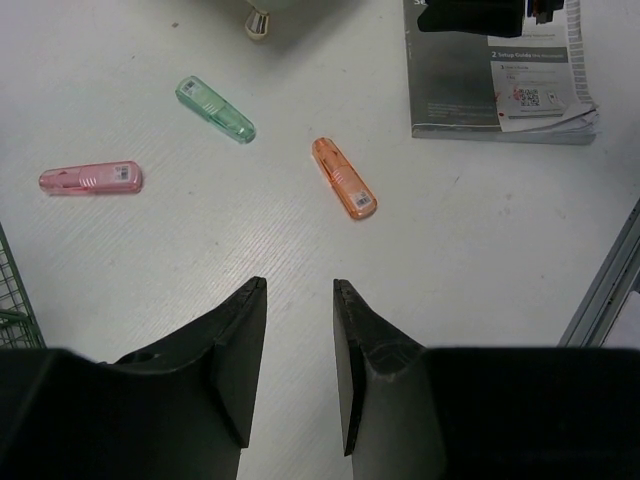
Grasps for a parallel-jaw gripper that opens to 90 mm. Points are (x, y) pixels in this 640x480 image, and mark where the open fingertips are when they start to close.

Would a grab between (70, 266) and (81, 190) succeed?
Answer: No

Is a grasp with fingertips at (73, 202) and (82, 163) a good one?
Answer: Yes

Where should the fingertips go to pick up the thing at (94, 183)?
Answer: [[90, 205], [94, 158]]

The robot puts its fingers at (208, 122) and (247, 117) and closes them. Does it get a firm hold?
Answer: No

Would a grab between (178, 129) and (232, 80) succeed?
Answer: Yes

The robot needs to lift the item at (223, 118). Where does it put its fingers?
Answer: [[199, 128], [231, 94]]

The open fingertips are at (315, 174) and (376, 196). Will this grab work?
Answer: No

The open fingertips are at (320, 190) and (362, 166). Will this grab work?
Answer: Yes

